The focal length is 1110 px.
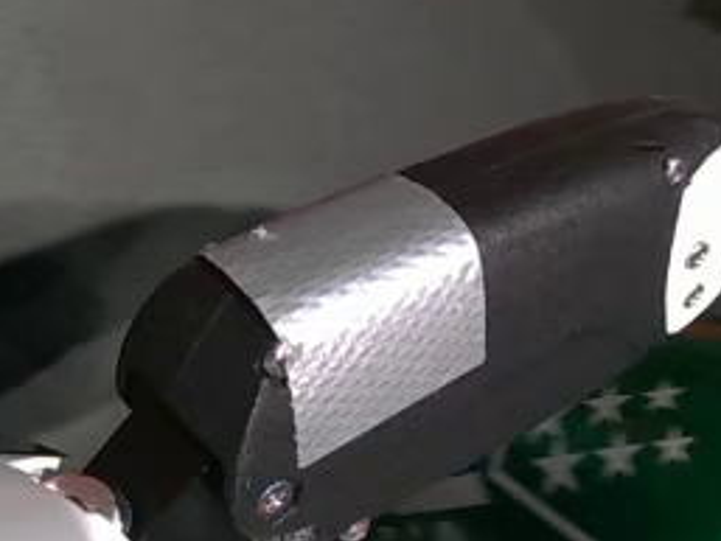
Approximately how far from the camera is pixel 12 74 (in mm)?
187

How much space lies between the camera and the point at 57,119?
0.19 meters

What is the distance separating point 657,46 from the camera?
0.30 m

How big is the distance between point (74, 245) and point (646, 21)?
0.17m

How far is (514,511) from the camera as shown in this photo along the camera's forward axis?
14.5cm

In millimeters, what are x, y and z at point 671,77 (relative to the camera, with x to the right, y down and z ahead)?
(86, -53, 301)

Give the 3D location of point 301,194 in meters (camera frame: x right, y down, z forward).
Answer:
(-0.012, -0.015, 0.226)

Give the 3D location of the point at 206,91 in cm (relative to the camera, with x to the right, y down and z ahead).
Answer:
(-2.8, -3.3, 21.0)

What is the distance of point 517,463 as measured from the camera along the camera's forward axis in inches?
5.71

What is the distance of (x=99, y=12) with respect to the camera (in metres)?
0.20

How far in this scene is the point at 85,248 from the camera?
196 mm

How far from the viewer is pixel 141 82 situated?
0.660ft

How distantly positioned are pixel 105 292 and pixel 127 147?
0.03m

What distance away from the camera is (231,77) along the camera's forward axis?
213 mm
